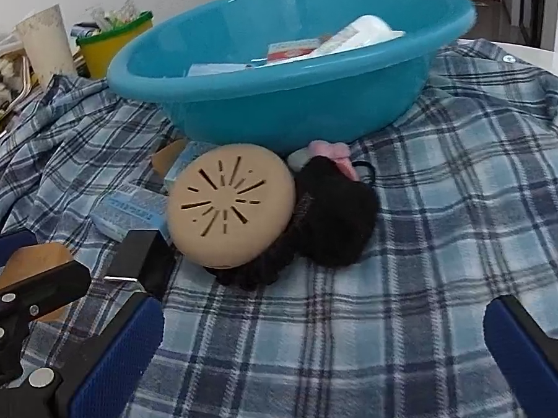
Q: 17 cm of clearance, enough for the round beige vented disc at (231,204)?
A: Yes
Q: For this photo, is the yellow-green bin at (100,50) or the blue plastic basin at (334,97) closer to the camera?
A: The blue plastic basin
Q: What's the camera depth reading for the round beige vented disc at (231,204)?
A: Approx. 21.5 cm
